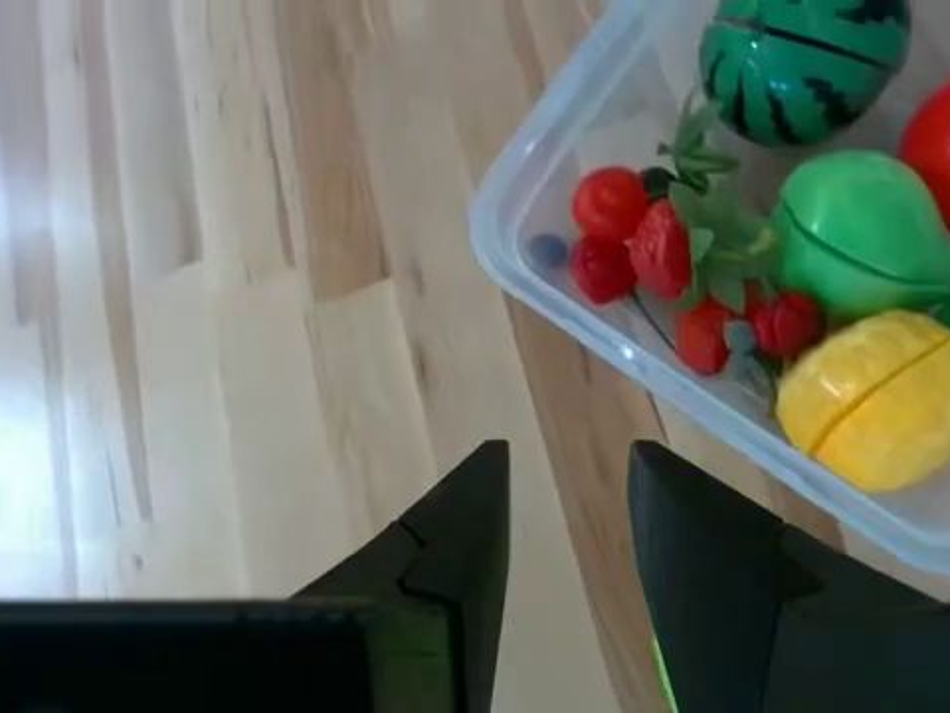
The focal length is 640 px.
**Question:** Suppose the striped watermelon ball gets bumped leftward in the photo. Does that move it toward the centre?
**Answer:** yes

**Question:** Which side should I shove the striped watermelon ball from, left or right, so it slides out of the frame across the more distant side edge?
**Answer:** right

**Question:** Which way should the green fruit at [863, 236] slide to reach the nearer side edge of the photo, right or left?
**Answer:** right

